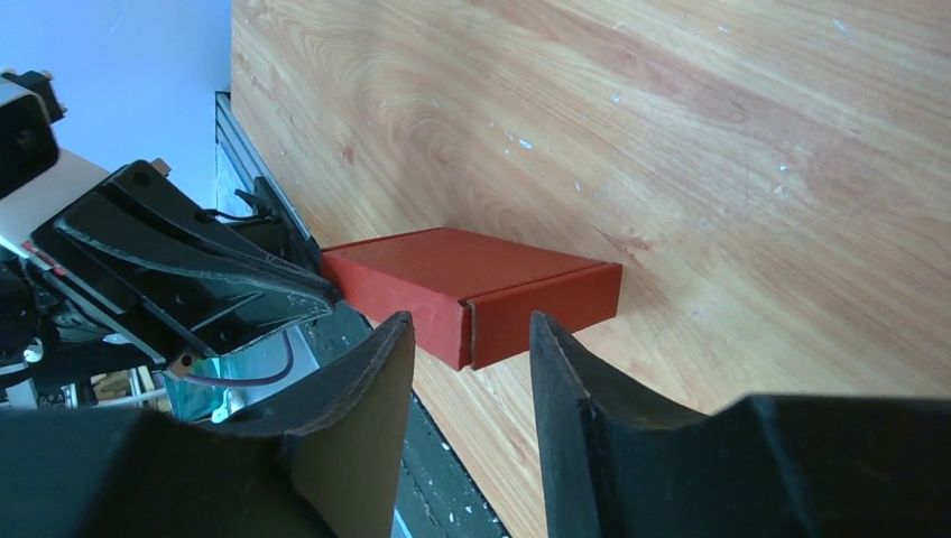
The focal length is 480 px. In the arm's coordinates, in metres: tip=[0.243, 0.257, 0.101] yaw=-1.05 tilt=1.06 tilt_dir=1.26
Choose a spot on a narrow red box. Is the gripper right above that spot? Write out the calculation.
Narrow red box: pixel (467, 279)
Going straight down, the gripper lands at: (497, 313)
Offset right in the picture ≈ -0.025 m
Offset up in the picture ≈ 0.006 m
Picture right, in the arm's axes = (cos(yaw), sin(yaw)) = (cos(-1.05), sin(-1.05)) = (0.498, -0.867)
Picture up, in the arm's axes = (-sin(yaw), cos(yaw)) = (0.867, 0.498)
Move = offset right × picture right + offset up × picture up = -0.025 × (0.498, -0.867) + 0.006 × (0.867, 0.498) = (-0.007, 0.025) m
Goal = tip + move = (0.243, 0.257) + (-0.007, 0.025) = (0.236, 0.282) m
Length of the move = √((-0.007)² + 0.025²) = 0.026 m
Lined up (within 0.02 m)? 0.026 ≥ 0.02, so no
